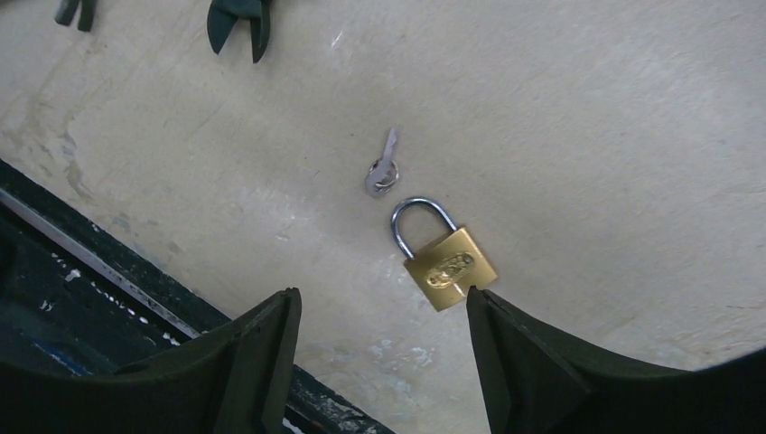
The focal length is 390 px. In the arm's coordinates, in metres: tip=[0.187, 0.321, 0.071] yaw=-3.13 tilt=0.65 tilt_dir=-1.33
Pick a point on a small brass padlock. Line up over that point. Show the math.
Small brass padlock: at (448, 267)
Going straight down, the gripper lands at: (405, 251)
Gap right in the picture ≈ 0.023 m
Gap up in the picture ≈ -0.004 m
Picture right, in the arm's axes = (cos(yaw), sin(yaw)) = (cos(-3.13), sin(-3.13)) = (-1.000, -0.012)
Picture up, in the arm's axes = (-sin(yaw), cos(yaw)) = (0.012, -1.000)
Move = gap right × picture right + gap up × picture up = 0.023 × (-1.000, -0.012) + (-0.004) × (0.012, -1.000) = (-0.023, 0.004) m
Target = tip + move = (0.187, 0.321) + (-0.023, 0.004) = (0.164, 0.325) m
Length of the move = √((-0.023)² + 0.004²) = 0.023 m
Already lined up (within 0.02 m)? 0.023 ≥ 0.02, so no
